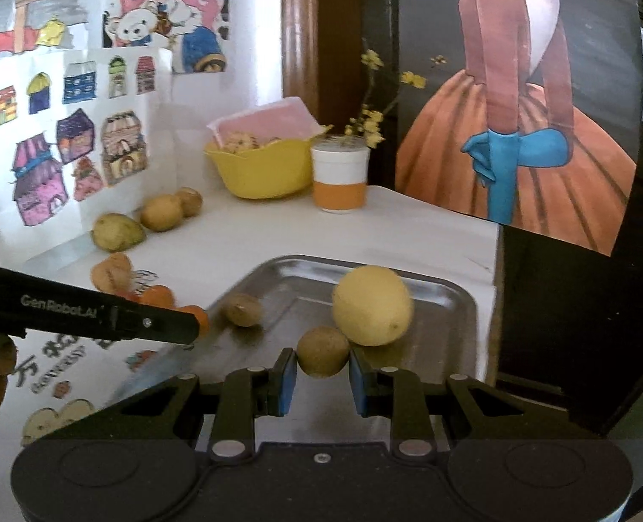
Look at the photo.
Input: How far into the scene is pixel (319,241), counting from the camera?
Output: approx. 38.0 centimetres
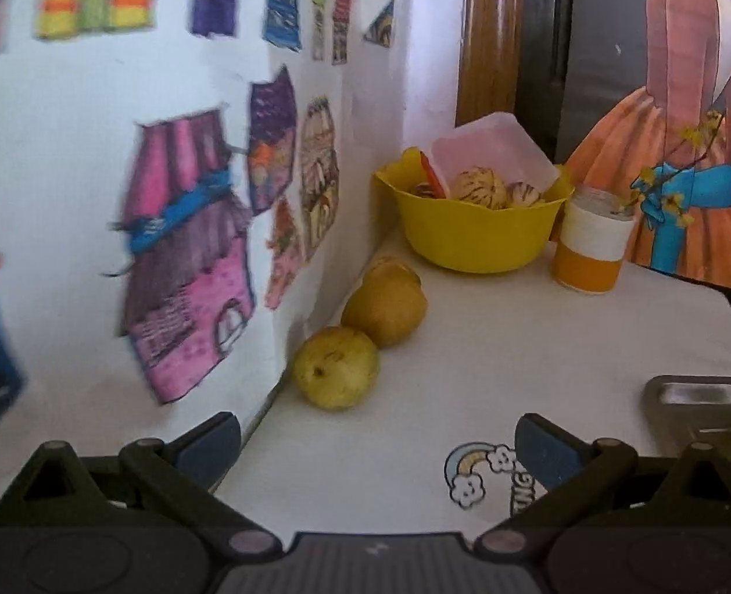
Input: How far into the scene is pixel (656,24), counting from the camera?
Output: approx. 51.3 centimetres
